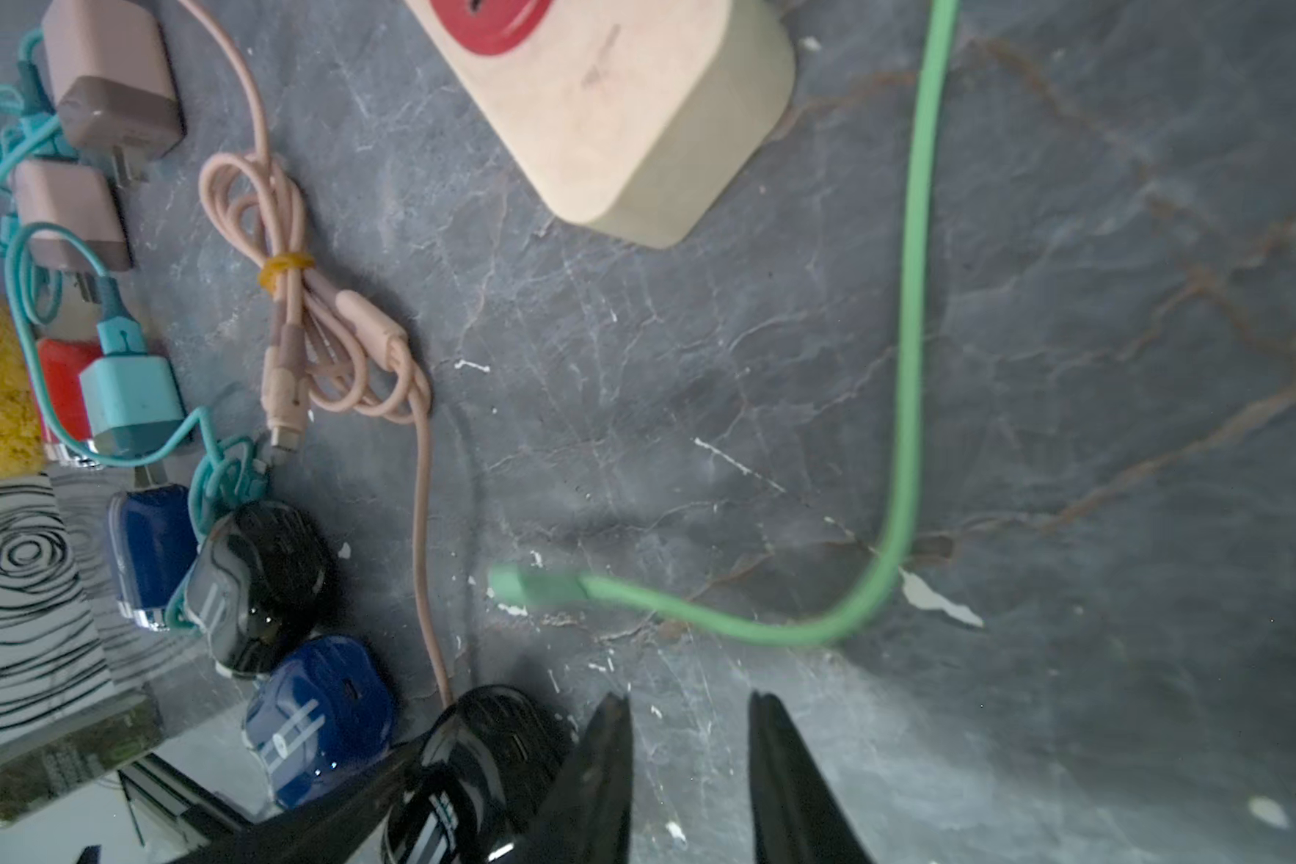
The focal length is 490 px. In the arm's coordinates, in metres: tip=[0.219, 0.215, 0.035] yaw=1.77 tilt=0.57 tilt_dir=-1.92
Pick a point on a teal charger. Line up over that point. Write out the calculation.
Teal charger: at (134, 408)
Where the gripper would land: (749, 641)
Error right in the image ~ -0.316 m
Error up in the image ~ 0.035 m
Image right, in the arm's axes = (cos(yaw), sin(yaw)) = (cos(1.77), sin(1.77)) = (-0.198, 0.980)
Image up, in the arm's axes = (-sin(yaw), cos(yaw)) = (-0.980, -0.198)
Move = error right * image right + error up * image up = -0.316 * (-0.198, 0.980) + 0.035 * (-0.980, -0.198) = (0.028, -0.317) m
Goal = tip + move = (0.219, 0.215) + (0.028, -0.317) = (0.247, -0.102) m
Distance to move = sqrt(0.028**2 + (-0.317)**2) = 0.318 m
Lined up to begin with (within 0.02 m)? 0.318 >= 0.02, so no
